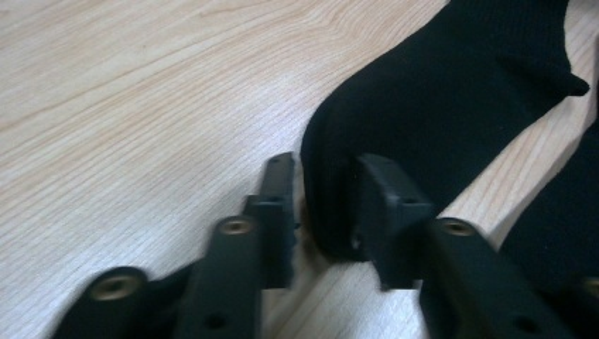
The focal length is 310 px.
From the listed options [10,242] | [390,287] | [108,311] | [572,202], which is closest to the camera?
[108,311]

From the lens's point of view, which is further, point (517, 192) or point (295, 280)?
point (517, 192)

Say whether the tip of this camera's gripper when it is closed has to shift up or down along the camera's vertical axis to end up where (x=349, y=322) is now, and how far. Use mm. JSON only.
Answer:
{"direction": "down", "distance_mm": 45}

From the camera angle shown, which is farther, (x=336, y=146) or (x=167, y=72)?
(x=167, y=72)

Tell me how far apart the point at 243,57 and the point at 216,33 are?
0.070 ft

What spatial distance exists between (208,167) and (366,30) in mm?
121

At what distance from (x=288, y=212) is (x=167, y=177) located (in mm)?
65

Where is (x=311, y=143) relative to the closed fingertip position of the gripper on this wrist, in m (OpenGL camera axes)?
(-0.005, 0.018, -0.011)

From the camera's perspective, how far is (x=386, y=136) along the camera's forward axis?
127 mm

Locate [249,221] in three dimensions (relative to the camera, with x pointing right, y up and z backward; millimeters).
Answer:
(-12, -12, -71)

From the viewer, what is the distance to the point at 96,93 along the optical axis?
13.2 cm

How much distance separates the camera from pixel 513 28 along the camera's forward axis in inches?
7.33

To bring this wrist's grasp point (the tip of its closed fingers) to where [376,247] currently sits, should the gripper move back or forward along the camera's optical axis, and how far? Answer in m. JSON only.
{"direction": "back", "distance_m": 0.032}

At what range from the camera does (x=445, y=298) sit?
0.200 ft

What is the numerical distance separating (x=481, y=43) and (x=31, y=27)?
0.23m

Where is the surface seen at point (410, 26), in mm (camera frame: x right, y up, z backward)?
(66, 86, -182)

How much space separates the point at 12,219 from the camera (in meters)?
0.10

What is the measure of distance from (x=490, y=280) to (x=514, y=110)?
13.8 cm

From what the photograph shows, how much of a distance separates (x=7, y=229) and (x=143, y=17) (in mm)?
113

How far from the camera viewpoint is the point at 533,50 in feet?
0.59

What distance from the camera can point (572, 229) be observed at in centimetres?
12.8

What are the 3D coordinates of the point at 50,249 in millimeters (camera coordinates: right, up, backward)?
(-84, -27, -102)

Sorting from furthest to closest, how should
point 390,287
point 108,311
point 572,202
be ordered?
point 572,202 → point 390,287 → point 108,311

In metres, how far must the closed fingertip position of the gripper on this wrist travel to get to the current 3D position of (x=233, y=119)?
0.05

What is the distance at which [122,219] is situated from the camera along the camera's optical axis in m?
0.11

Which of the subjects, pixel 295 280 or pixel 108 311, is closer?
pixel 108 311

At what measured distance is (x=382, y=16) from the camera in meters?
0.18
